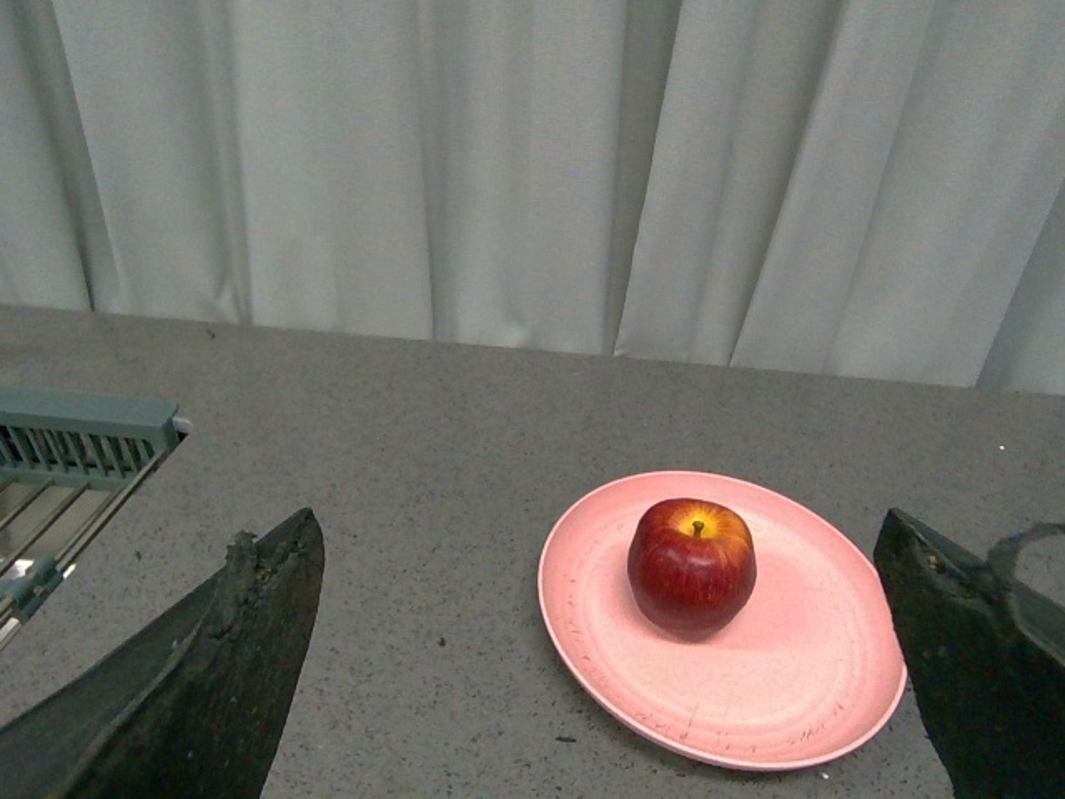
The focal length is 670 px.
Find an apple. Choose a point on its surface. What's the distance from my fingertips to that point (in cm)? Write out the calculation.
Where the fingertips would meet: pixel (598, 530), depth ~ 10.2 cm
Apple: pixel (691, 565), depth ~ 37.5 cm
Ahead = object depth - fingertip depth = 37.5 - 10.2 = 27.3 cm
Right of the fingertips ~ 8.0 cm
Down from the fingertips ~ 7.0 cm
Straight-line distance = sqrt(ahead**2 + right**2 + down**2) = sqrt(27.3**2 + 8.0**2 + 7.0**2) = 29.3 cm
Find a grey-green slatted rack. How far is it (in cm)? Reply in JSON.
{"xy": [75, 451], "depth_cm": 62.5}
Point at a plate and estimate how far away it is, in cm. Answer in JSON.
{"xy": [817, 668], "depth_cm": 40.0}
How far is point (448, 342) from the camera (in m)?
0.747
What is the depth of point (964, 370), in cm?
71.2
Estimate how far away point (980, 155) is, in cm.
58.7
